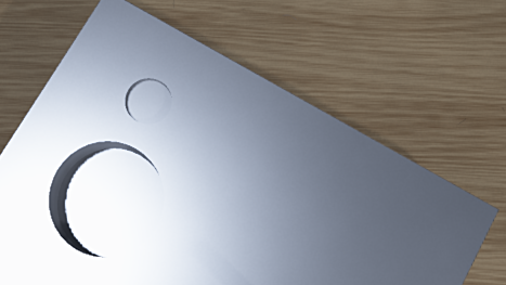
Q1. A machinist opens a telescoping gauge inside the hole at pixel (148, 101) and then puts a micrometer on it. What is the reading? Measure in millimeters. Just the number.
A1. 17

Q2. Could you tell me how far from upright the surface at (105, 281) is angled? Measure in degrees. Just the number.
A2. 90

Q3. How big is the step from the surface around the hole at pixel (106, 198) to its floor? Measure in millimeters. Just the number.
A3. 19

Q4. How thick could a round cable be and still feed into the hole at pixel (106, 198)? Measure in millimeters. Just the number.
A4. 41

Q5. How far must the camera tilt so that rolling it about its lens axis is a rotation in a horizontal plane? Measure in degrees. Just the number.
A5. 10

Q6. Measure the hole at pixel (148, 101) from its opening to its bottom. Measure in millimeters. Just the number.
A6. 4

